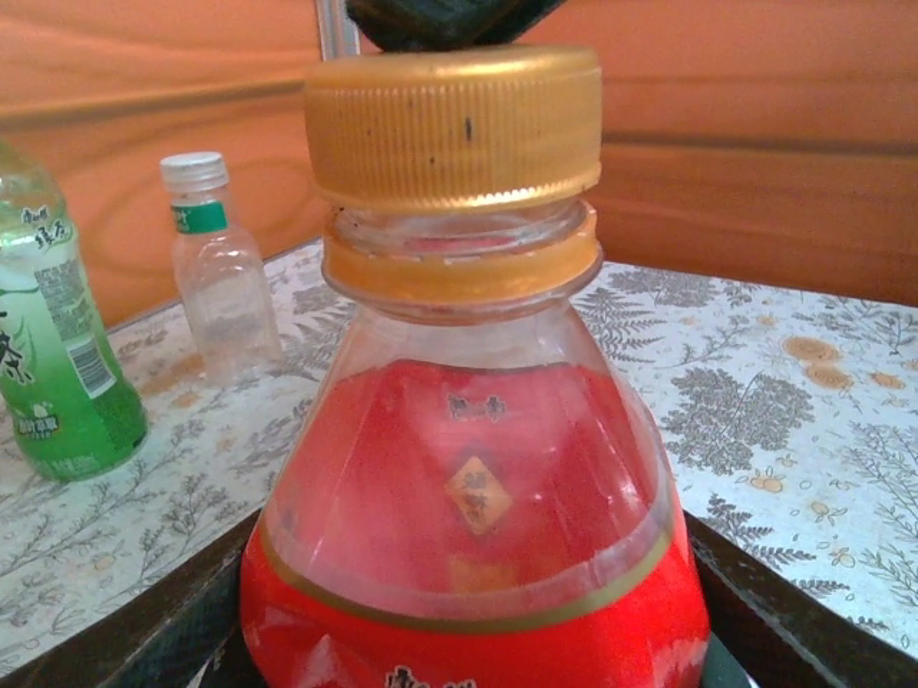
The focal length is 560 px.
In this photo, which edge of the green bottle at pixel (x=78, y=416) faces toward the red bottle at pixel (x=469, y=526): right or left?
Answer: right
Would a camera move just long enough to touch the red bottle at pixel (x=469, y=526) be too short to touch the green bottle at pixel (x=78, y=416)?
Answer: yes
First claim: the red bottle at pixel (x=469, y=526) is closer to the camera than the green bottle at pixel (x=78, y=416). Second claim: the green bottle at pixel (x=78, y=416) is closer to the camera than the red bottle at pixel (x=469, y=526). Which should be rejected, the first claim or the second claim?
Answer: the second claim
Of the green bottle at pixel (x=78, y=416) and the red bottle at pixel (x=469, y=526), how many sit further left in the photo than the red bottle at pixel (x=469, y=526): one or none?
Answer: one
